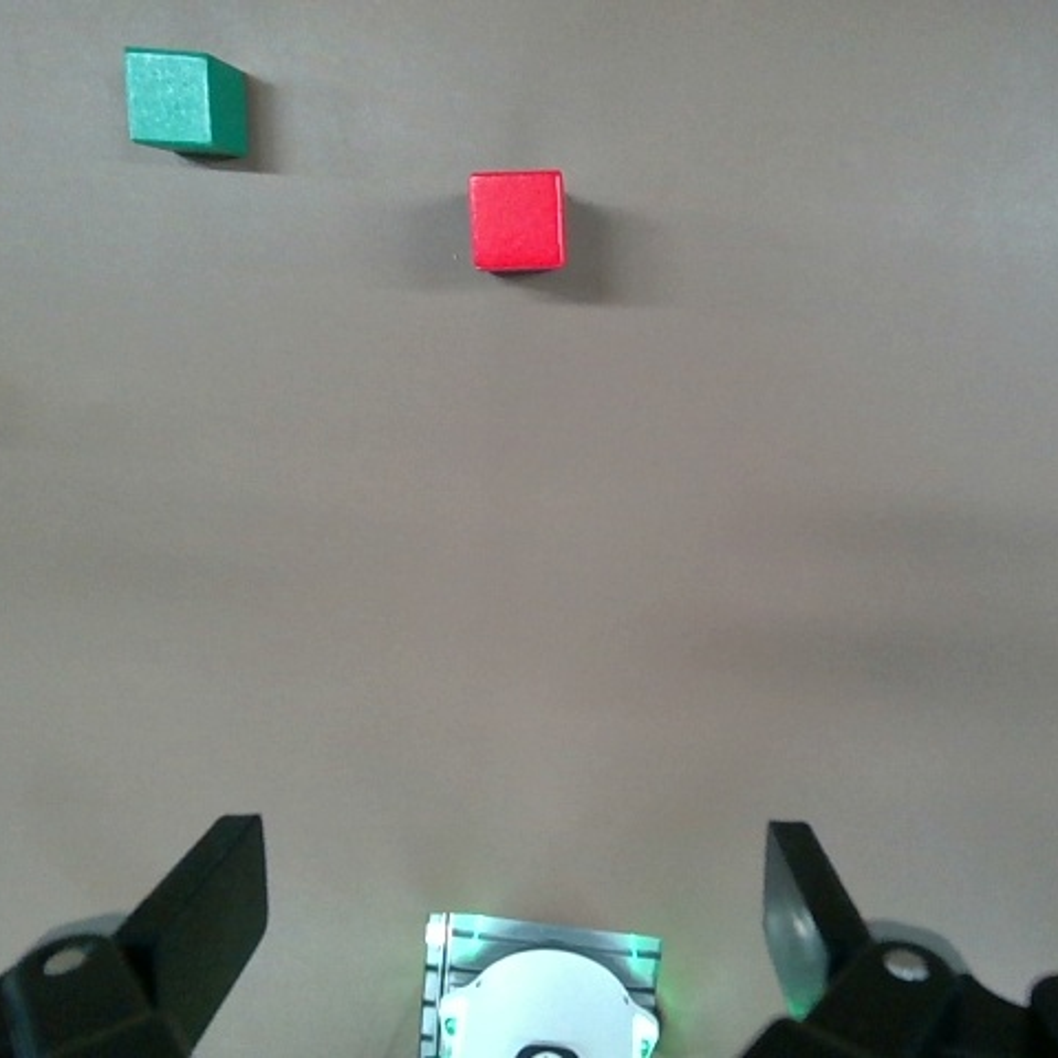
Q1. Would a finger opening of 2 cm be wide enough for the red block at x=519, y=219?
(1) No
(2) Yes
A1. (1) No

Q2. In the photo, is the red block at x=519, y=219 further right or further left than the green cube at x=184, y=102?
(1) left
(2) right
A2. (2) right

